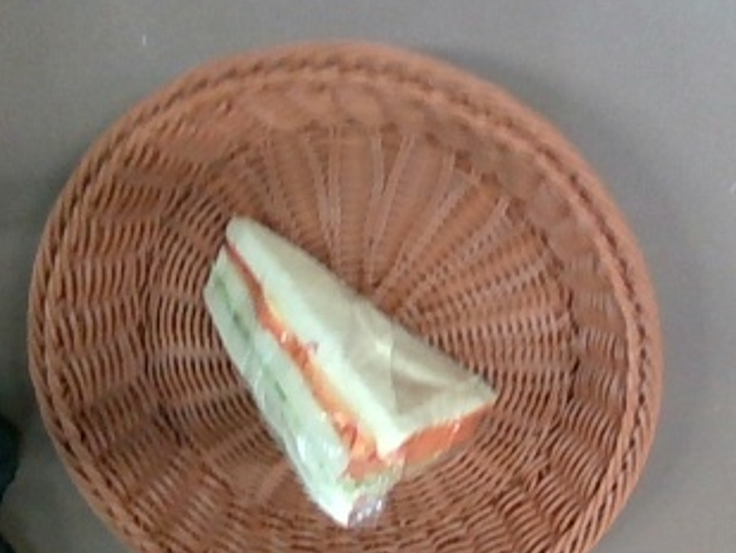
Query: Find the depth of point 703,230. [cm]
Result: approximately 45 cm
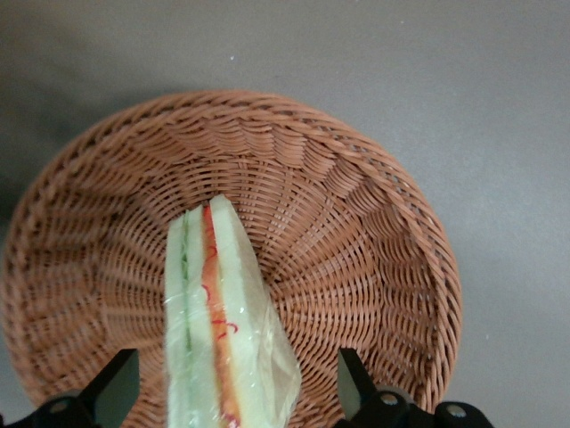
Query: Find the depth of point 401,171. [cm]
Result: approximately 20 cm
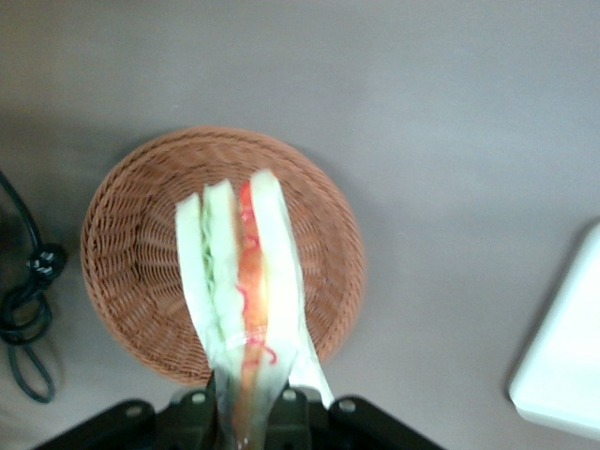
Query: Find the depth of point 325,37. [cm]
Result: approximately 37 cm
